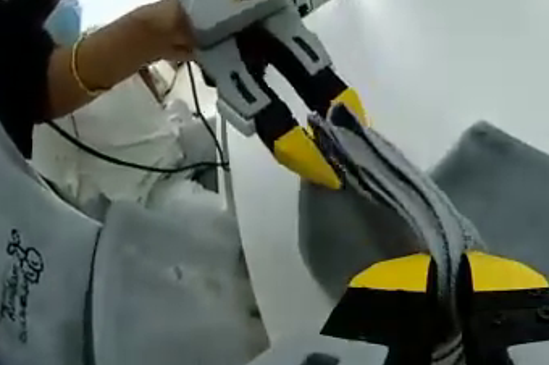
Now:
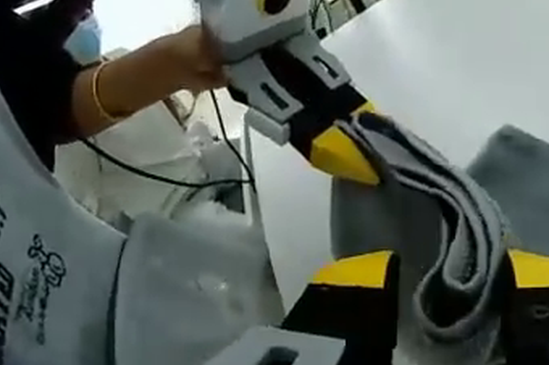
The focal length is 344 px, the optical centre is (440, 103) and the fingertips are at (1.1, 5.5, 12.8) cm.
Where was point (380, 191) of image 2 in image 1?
[344, 193]
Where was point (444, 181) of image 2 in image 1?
[405, 186]
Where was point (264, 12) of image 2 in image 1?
out of view
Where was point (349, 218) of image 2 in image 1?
[318, 217]
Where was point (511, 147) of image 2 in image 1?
[485, 144]
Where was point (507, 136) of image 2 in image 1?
[481, 132]
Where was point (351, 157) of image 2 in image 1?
[312, 161]
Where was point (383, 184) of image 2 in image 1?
[345, 189]
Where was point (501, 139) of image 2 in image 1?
[475, 135]
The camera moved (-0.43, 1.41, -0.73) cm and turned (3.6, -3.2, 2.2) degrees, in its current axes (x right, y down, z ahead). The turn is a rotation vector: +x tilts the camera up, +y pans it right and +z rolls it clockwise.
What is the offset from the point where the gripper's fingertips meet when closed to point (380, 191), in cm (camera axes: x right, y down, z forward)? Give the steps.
Same point in image 1: (344, 193)
Lens distortion: small
Corrected for the turn = (344, 193) rotated by (-3.6, 3.2, -2.2) degrees = (367, 218)
Disparity in y = 218 - 191 = 27 px
Pixels from centre = 218 - 103 = 115 px
Depth = (focal length * move down - pixels from centre * move ahead) / disparity = (344 * 1.41 - 115 * (-0.73)) / 27 = (485.04 - (-83.95)) / 27 = 568.99 / 27 = 21.1 cm
Right of the camera: about -3.8 cm
Down from the camera: about 5.6 cm
From the fingertips = (right, down, depth) - fingertips = (-3.8, 5.6, 21.1) - (1.1, 5.5, 12.8) = (-4.9, 0.1, 8.3) cm
Between the fingers? no
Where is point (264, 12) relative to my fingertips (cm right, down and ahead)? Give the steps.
Same point in image 1: out of view, so can't triangulate
Estimated depth: about 20.1 cm
Right of the camera: about -11.7 cm
Down from the camera: about -6.0 cm
From the fingertips = (right, down, depth) - fingertips = (-11.7, -6.0, 20.1) - (1.1, 5.5, 12.8) = (-12.8, -11.5, 7.3) cm
Between the fingers? no
